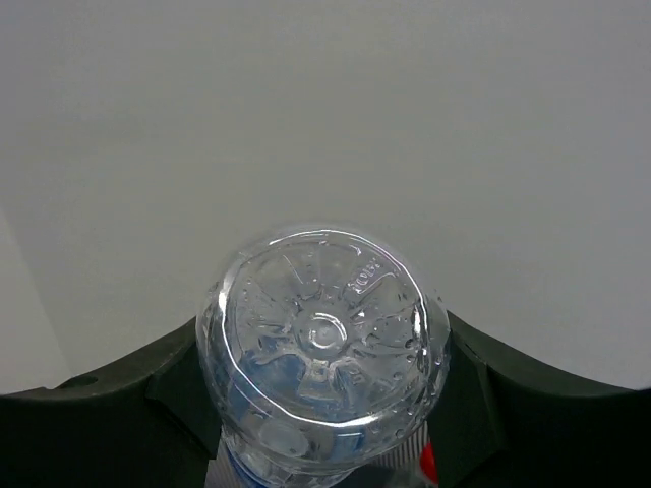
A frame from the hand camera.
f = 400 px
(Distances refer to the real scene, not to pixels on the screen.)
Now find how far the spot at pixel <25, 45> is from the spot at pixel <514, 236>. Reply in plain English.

The 3D distance between the spot at pixel <514, 236> and the spot at pixel <25, 45> comes to 61.7 cm.

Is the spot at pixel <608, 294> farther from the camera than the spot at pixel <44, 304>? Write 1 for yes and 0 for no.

0

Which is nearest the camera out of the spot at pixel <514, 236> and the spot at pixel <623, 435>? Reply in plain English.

Between the spot at pixel <514, 236> and the spot at pixel <623, 435>, the one closer to the camera is the spot at pixel <623, 435>.

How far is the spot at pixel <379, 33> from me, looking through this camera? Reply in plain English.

The range from the camera to the spot at pixel <379, 33> is 31.6 cm.

